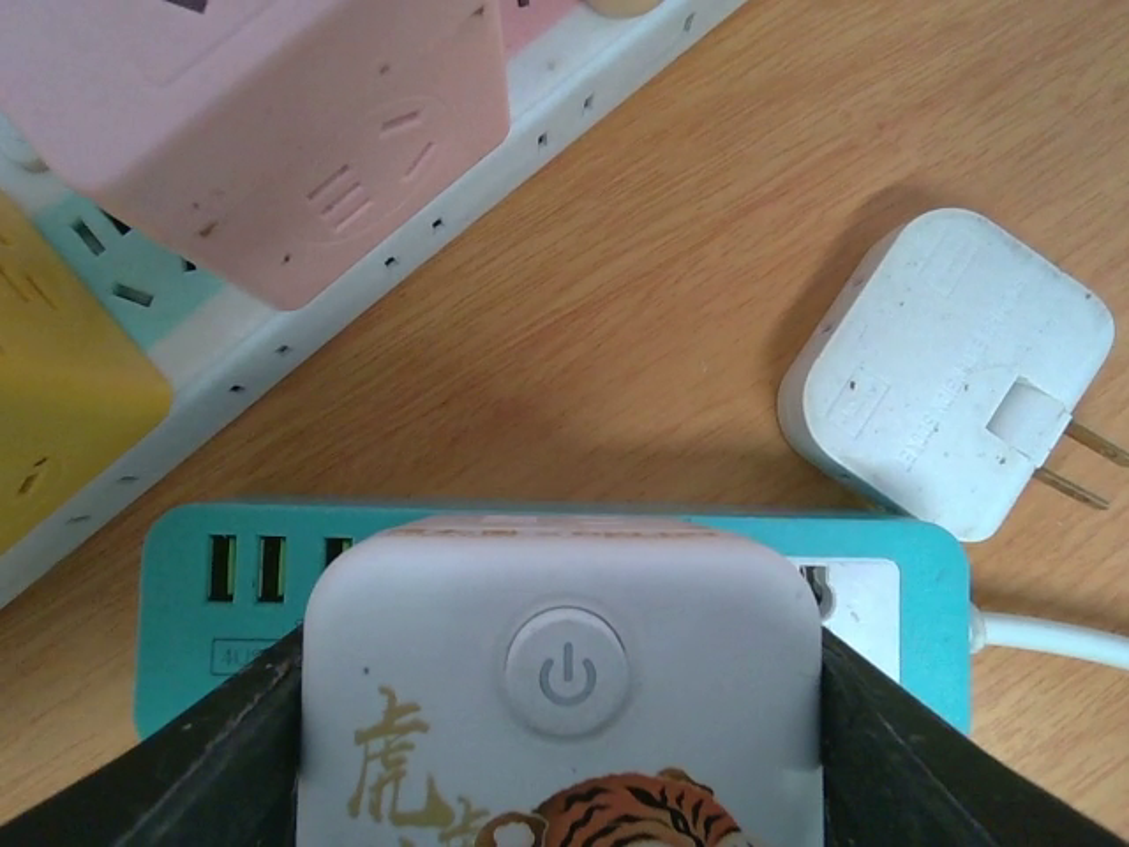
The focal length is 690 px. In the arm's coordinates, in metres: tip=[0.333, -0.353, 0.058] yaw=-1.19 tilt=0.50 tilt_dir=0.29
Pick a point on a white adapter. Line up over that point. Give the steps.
White adapter: at (935, 389)
Spot straight below the gripper: (563, 662)
Gap right in the picture ≈ 0.077 m
Gap up in the picture ≈ 0.042 m
Picture right, in the arm's axes = (cos(yaw), sin(yaw)) = (cos(-1.19), sin(-1.19)) = (0.372, -0.928)
Picture up, in the arm's axes = (-sin(yaw), cos(yaw)) = (0.928, 0.372)
Move = gap right × picture right + gap up × picture up = 0.077 × (0.372, -0.928) + 0.042 × (0.928, 0.372) = (0.068, -0.056) m
Target = tip + move = (0.333, -0.353) + (0.068, -0.056) = (0.401, -0.409) m
Distance to move = √(0.068² + (-0.056)²) = 0.088 m
Lined up before moving (within 0.02 m)? 0.088 ≥ 0.02, so no
